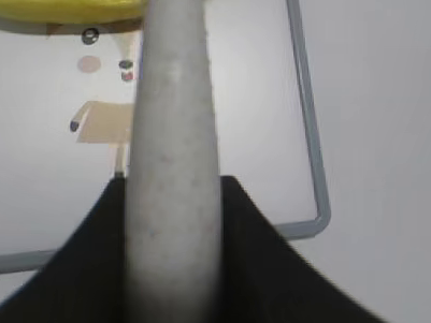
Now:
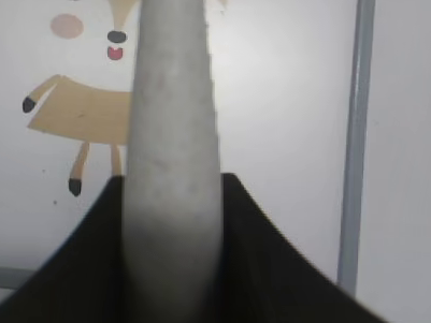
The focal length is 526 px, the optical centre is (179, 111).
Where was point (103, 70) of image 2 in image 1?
[120, 89]
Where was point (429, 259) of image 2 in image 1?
[380, 175]
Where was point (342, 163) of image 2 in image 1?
[304, 120]
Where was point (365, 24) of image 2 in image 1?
[299, 20]
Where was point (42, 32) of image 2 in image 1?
[72, 72]
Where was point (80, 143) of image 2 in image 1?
[116, 146]
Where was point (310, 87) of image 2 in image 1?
[270, 72]
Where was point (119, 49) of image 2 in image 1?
[130, 73]
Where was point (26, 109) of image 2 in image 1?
[73, 130]
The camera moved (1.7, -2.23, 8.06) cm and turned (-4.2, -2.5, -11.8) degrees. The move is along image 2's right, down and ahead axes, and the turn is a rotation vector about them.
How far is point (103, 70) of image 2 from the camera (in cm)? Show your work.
Match in image 1: (120, 89)
Lens distortion: small
Without the rotation = (120, 89) rotated by (4.2, 2.5, 11.8) degrees = (152, 41)
Disparity in x = 152 - 103 = 49 px
Pixels from centre = 152 - 179 = -27 px
Depth = (focal length * move right - pixels from centre * move ahead) / disparity = (526 * 1.7 - (-27) * 8.06) / 49 = (894.2 - (-217.62)) / 49 = 1111.82 / 49 = 22.7 cm
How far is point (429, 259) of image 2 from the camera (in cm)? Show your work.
Match in image 1: (380, 175)
Lens distortion: small
Without the rotation = (380, 175) rotated by (4.2, 2.5, 11.8) degrees = (391, 180)
Disparity in y = 180 - 259 = -79 px
Pixels from centre = 180 - 111 = 69 px
Depth = (focal length * move down - pixels from centre * move ahead) / disparity = (526 * (-2.23) - 69 * 8.06) / (-79) = (-1172.98 - 556.14) / (-79) = -1729.12 / (-79) = 21.9 cm
